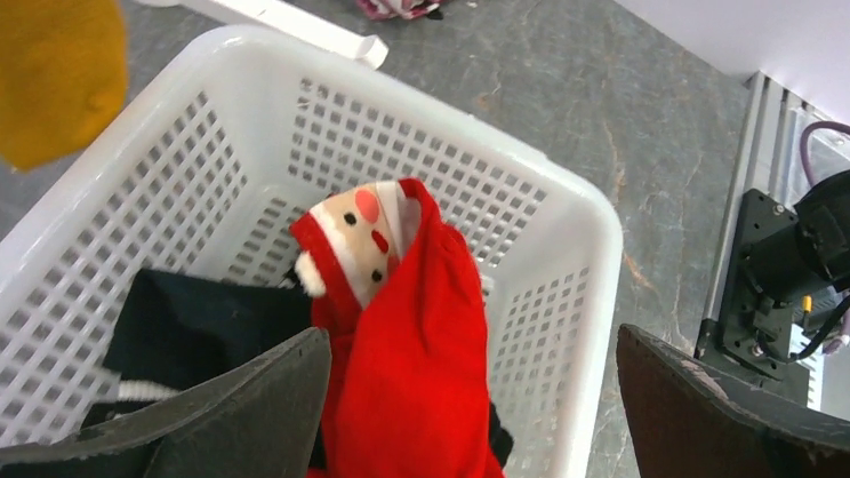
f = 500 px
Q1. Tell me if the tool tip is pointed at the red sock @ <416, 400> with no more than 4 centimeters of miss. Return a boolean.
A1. false

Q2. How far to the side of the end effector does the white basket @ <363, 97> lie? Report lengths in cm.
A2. left by 6.4

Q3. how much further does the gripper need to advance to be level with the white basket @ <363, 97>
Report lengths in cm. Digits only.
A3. 18.3

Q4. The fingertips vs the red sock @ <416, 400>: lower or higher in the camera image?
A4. higher

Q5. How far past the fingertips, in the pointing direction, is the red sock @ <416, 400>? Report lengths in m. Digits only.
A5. 0.021

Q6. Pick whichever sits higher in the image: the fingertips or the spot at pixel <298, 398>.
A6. the fingertips

